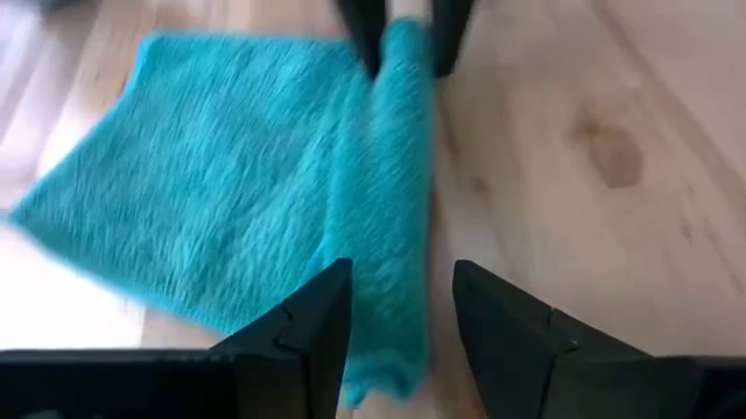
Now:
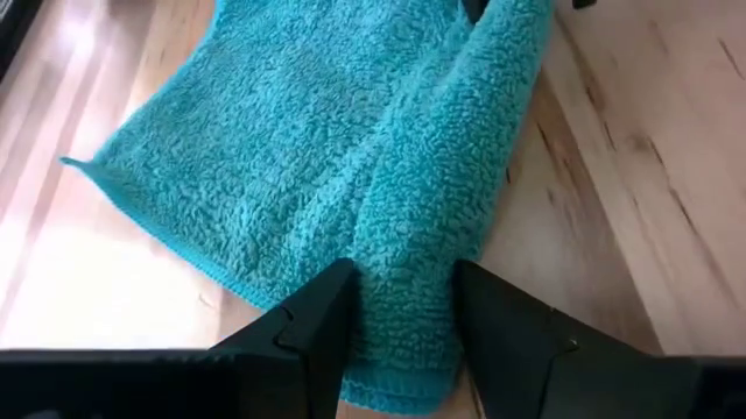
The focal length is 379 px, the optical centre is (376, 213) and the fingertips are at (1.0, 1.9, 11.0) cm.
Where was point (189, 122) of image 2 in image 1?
[120, 167]
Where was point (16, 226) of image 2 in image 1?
out of view
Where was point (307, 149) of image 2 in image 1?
[239, 184]
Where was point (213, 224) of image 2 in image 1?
[155, 258]
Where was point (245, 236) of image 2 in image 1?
[189, 267]
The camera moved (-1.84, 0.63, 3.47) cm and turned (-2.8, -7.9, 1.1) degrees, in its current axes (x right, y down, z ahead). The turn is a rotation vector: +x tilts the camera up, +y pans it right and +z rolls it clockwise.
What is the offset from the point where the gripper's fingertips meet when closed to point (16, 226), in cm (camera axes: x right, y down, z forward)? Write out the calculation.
In image 1: out of view, so can't triangulate
Depth by eye ~ 20.9 cm
Right of the camera ~ -20.1 cm
Down from the camera ~ 0.7 cm
From the fingertips = (right, down, depth) - fingertips = (-20.1, 0.7, 20.9) - (1.0, 1.9, 11.0) = (-21.1, -1.2, 9.9) cm
Between the fingers? no
